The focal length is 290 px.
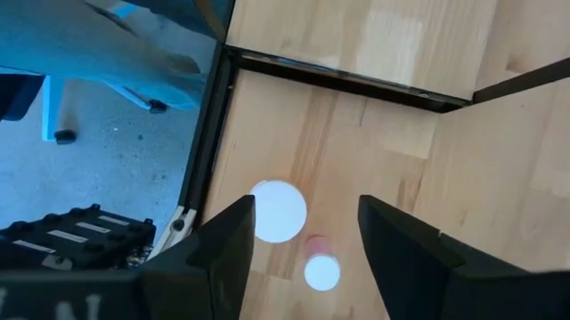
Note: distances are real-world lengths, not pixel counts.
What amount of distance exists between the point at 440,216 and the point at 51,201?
1423 millimetres

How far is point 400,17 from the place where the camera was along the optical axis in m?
0.221

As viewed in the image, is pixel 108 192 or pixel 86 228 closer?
pixel 86 228

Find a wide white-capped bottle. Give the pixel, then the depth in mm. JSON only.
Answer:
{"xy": [278, 212], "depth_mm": 210}

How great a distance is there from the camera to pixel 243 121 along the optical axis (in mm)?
279

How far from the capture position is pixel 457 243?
68 mm

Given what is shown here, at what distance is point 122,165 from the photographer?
3.701 feet

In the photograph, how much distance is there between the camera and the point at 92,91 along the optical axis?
3.694 feet

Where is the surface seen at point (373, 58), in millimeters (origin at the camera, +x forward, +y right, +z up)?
(223, 68, 77)

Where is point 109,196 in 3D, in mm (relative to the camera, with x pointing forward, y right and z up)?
(1138, -703, -152)

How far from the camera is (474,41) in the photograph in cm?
21.7

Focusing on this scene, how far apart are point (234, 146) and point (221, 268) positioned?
8.84 inches

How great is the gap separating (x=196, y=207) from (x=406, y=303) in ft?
0.786

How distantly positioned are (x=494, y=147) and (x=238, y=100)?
0.243 m

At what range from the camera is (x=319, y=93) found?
0.895 feet

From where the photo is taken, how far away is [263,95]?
0.909 ft

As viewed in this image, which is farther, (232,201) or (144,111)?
(144,111)

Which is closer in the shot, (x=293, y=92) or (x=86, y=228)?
(x=293, y=92)
